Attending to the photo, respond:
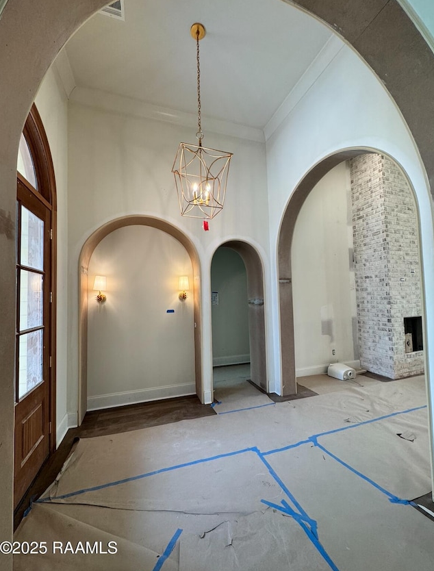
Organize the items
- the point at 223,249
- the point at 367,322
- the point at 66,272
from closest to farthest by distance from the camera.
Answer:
the point at 66,272
the point at 367,322
the point at 223,249

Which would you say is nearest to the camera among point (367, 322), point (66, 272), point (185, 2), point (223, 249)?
point (185, 2)

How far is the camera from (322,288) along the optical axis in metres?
4.76

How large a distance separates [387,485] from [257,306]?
8.64 feet

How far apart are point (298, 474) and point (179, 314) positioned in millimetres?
2589

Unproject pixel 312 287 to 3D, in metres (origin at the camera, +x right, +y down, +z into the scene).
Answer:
(1.90, 0.04, 4.70)

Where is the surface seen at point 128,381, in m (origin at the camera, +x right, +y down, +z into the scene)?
(-1.36, 1.46, 3.62)

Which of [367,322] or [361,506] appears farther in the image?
[367,322]

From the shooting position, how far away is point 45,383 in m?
2.41

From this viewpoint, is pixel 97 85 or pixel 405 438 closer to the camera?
pixel 405 438

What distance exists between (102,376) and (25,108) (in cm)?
333

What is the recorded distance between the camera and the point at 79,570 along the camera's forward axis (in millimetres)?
1383

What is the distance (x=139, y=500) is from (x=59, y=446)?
4.45 feet

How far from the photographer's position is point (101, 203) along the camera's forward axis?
3264 millimetres

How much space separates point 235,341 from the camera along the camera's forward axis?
5.83 metres

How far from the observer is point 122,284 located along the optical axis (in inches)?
144

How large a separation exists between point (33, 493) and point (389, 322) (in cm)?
530

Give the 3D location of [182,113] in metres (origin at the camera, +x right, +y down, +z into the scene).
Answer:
(-0.53, -2.65, 3.62)

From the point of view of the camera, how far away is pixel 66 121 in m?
3.15

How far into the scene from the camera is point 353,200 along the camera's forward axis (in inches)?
196

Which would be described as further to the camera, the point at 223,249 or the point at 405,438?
the point at 223,249

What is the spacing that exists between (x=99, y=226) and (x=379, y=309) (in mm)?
5016

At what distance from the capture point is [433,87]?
57.4 inches
